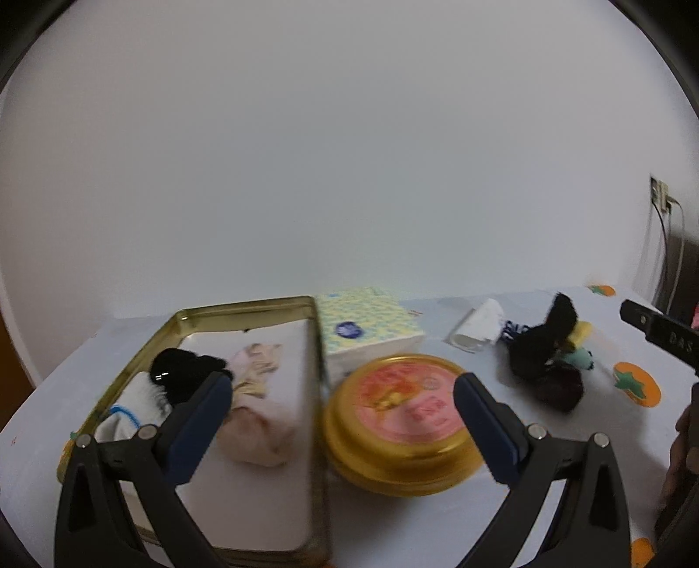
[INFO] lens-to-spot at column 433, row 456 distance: 11.6 cm
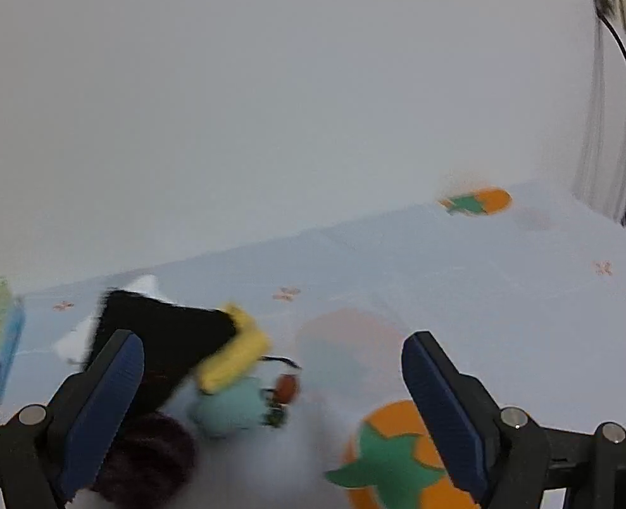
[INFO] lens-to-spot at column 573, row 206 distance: 36.9 cm
